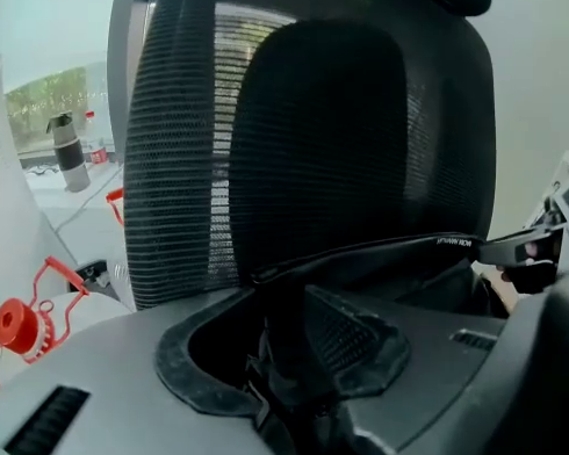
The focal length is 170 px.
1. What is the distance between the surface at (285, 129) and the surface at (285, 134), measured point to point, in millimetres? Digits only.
3
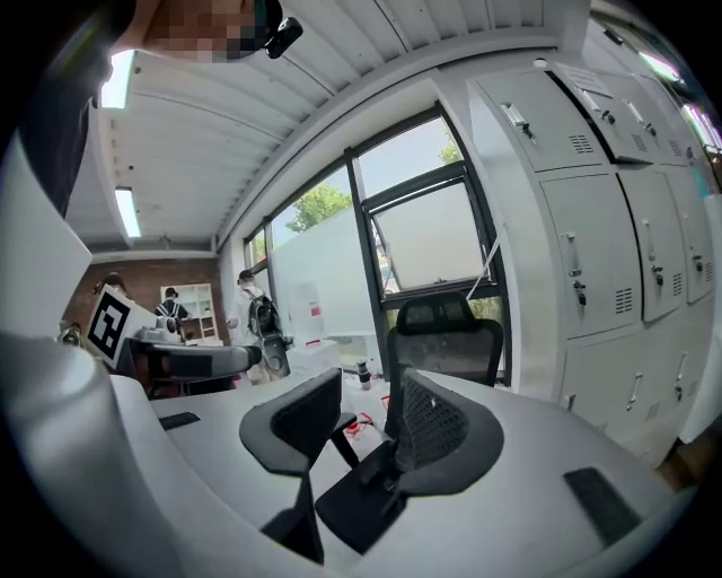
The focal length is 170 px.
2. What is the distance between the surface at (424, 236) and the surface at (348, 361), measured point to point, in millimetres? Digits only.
1416
